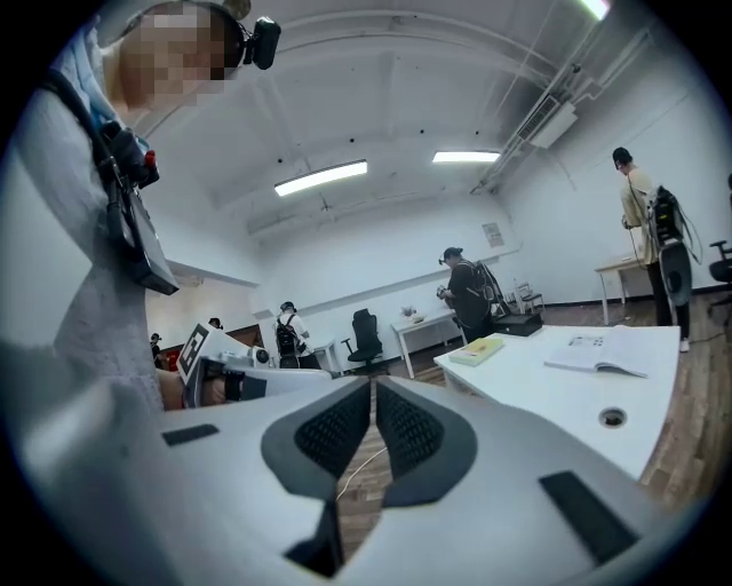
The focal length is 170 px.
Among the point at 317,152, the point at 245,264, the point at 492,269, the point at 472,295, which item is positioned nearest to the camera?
the point at 472,295

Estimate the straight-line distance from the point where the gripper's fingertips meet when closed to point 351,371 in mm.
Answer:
3294

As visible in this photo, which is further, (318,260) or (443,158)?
(318,260)

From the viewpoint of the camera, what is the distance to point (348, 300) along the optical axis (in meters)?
3.241

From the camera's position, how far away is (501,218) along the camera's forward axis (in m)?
3.414

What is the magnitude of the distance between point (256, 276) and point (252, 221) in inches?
42.27

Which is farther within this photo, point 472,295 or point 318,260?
point 318,260

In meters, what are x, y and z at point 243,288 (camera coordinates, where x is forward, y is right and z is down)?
(3.133, -2.746, -0.051)

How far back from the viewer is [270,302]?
3.127 metres

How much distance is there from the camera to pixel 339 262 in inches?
127.79

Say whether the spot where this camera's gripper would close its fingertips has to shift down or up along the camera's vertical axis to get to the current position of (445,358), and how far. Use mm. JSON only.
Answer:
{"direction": "down", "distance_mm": 298}

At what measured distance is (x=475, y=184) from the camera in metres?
3.168

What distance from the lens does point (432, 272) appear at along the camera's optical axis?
10.741 ft

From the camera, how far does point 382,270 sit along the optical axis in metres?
3.250

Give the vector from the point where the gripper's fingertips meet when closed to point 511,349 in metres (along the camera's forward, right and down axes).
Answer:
(0.519, 0.623, 0.206)

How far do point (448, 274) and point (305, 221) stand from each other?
305.9cm

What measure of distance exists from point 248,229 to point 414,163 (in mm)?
3365

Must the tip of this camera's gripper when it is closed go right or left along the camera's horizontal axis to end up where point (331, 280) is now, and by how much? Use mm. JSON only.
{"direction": "left", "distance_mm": 795}

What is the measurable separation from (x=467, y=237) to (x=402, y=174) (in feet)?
6.126

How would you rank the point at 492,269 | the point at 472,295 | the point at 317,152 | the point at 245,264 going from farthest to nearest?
1. the point at 492,269
2. the point at 245,264
3. the point at 317,152
4. the point at 472,295

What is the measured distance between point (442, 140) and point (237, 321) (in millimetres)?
5139

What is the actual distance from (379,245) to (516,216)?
332.0 centimetres

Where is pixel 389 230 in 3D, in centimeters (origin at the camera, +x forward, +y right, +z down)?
(332.0, 32.0, -121.1)

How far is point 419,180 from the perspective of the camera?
2.987 meters

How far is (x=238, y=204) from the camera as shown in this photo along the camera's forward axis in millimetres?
2273

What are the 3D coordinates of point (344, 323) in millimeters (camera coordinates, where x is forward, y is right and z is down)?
(3201, -539, 604)
